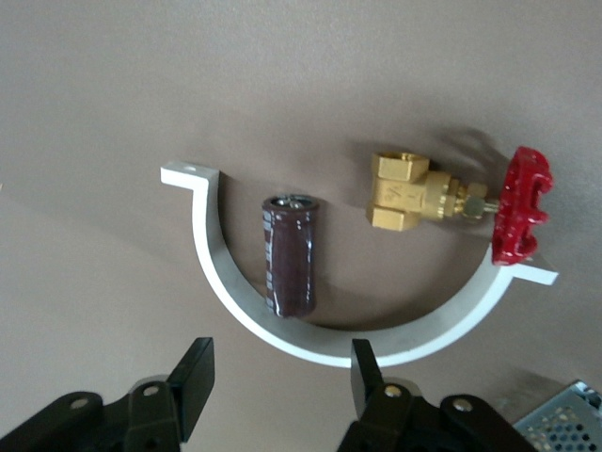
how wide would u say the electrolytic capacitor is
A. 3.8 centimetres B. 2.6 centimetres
B.
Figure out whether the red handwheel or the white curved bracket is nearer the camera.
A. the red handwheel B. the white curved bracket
A.
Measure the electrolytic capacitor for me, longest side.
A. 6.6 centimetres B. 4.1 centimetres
A.
